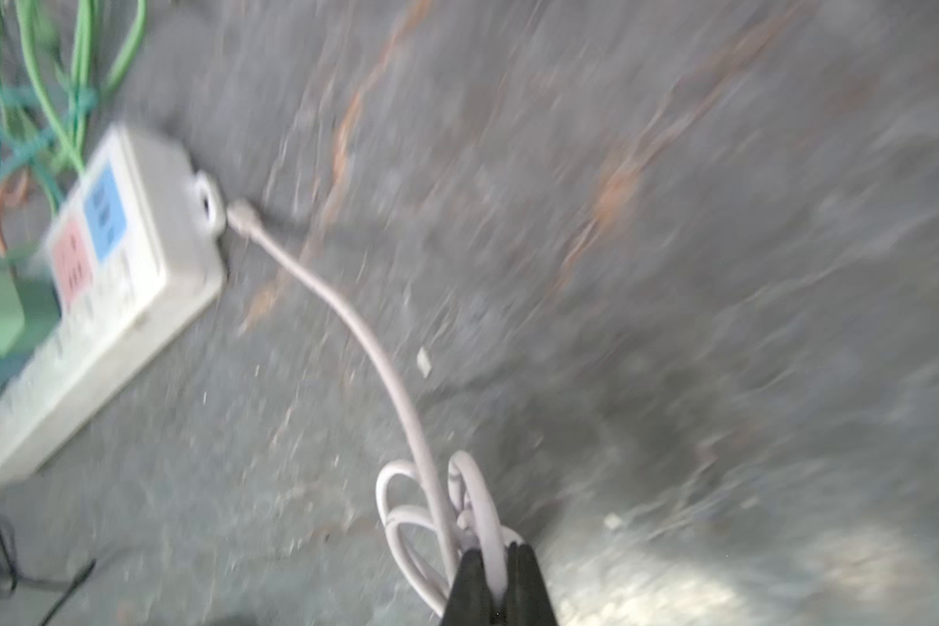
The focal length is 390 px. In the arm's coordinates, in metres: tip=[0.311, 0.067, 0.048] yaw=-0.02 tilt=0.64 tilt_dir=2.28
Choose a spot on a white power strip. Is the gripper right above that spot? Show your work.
White power strip: pixel (130, 255)
Spot straight below the gripper: (543, 504)
Gap right in the image ≈ -0.185 m
Gap up in the image ≈ 0.088 m
Image right, in the arm's axes = (cos(yaw), sin(yaw)) = (cos(-0.02), sin(-0.02)) = (1.000, -0.020)
Image up, in the arm's axes = (-sin(yaw), cos(yaw)) = (0.020, 1.000)
Move = gap right · image right + gap up · image up = -0.185 · (1.000, -0.020) + 0.088 · (0.020, 1.000) = (-0.183, 0.092) m
Target = tip + move = (0.311, 0.067) + (-0.183, 0.092) = (0.128, 0.159) m
Length of the move = √((-0.183)² + 0.092²) = 0.205 m
Lined up (within 0.02 m)? 0.205 ≥ 0.02, so no
